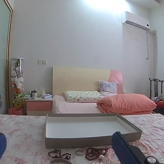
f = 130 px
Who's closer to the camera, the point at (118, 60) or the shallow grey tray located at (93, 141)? shallow grey tray located at (93, 141)
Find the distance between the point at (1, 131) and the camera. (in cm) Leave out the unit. 34.8
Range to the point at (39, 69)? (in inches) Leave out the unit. 91.4
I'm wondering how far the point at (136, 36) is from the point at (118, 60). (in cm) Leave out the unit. 88.1
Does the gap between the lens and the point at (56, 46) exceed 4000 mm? No
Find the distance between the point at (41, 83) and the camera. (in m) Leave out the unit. 2.350
